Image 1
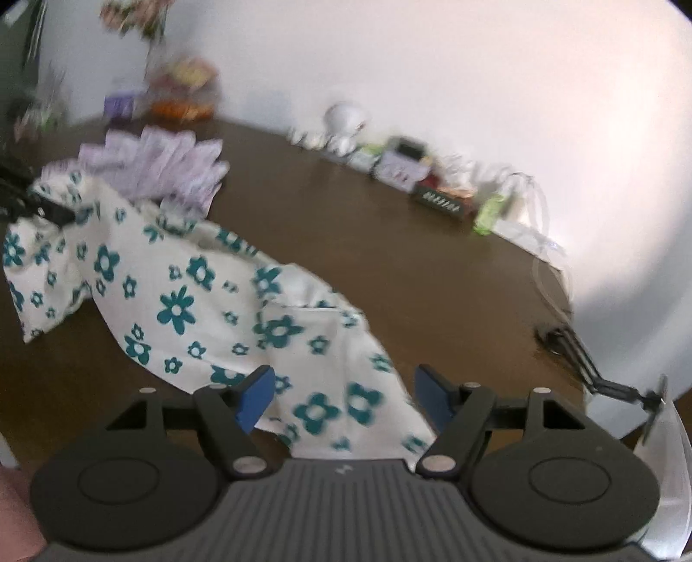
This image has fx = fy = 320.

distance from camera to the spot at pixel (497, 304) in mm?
398
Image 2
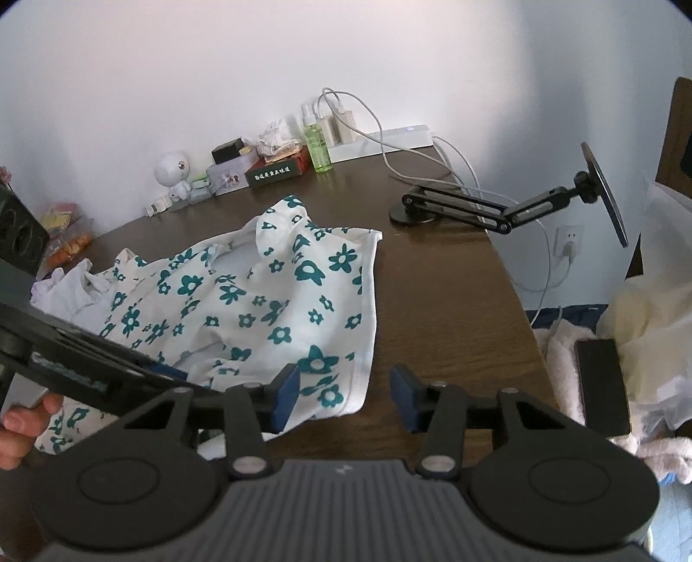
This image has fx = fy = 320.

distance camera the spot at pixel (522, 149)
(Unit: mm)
495
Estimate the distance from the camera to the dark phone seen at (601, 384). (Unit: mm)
308
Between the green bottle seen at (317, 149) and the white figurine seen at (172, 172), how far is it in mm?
342
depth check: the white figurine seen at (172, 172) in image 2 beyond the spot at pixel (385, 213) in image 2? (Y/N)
Y.
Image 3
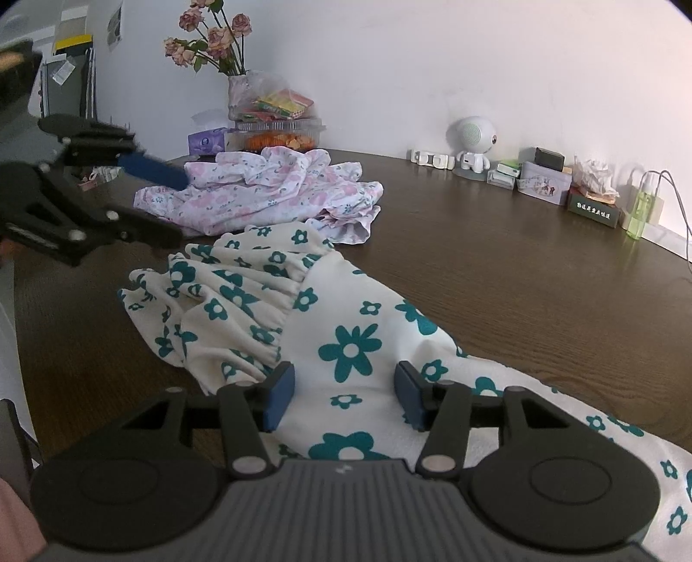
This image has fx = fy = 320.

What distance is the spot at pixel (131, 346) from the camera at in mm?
198
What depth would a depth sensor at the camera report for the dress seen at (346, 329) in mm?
158
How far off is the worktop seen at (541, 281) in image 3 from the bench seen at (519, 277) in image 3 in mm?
24
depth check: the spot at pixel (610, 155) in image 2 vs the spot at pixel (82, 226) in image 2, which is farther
spot at pixel (82, 226) in image 2
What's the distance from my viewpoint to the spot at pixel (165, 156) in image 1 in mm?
397
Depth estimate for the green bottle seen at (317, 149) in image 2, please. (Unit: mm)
494
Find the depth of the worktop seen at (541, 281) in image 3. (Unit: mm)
271
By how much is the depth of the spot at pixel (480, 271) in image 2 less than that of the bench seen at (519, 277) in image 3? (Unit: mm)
47
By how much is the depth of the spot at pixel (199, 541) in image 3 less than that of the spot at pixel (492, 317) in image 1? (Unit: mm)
338
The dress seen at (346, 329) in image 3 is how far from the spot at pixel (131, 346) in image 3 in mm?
167
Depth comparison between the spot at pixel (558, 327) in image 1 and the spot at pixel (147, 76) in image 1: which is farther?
spot at pixel (147, 76) in image 1
